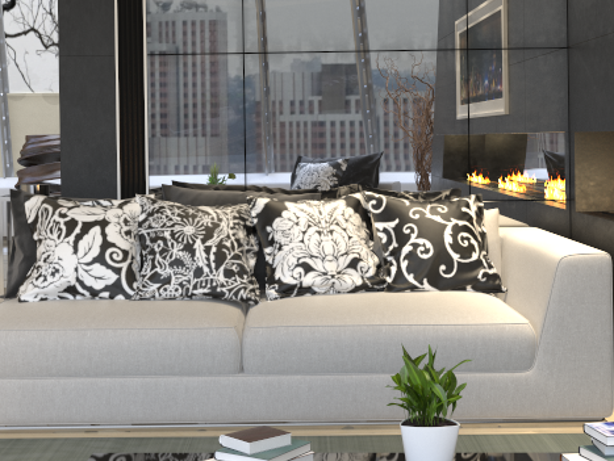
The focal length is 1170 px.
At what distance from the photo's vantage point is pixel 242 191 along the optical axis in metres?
5.97

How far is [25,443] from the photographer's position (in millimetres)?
4460

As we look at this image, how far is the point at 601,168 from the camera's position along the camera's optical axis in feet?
19.3

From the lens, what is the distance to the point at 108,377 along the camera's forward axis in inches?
182

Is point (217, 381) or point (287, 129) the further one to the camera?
point (287, 129)

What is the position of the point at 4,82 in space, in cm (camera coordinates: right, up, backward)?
(-358, 176, -1361)

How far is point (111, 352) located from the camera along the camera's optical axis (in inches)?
181

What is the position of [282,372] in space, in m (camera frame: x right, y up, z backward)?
(-0.10, -0.55, -4.64)

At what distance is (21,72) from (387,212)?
9154 millimetres

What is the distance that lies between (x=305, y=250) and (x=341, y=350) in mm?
704

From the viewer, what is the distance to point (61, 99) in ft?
19.4

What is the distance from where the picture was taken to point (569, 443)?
4.40 m

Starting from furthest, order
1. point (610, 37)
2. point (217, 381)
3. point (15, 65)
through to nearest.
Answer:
point (15, 65), point (610, 37), point (217, 381)

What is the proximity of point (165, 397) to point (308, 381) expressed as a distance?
22.3 inches

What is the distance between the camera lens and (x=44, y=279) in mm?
5097

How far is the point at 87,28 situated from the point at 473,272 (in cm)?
231

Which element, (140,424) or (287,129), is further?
(287,129)

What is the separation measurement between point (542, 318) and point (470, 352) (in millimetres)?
318

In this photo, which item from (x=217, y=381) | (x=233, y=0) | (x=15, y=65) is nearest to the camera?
(x=217, y=381)

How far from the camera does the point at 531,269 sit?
5006 millimetres

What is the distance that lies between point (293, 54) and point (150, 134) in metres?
0.84

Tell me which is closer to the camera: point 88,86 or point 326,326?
point 326,326

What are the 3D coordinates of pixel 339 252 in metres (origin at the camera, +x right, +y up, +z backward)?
(0.15, -0.10, -5.22)
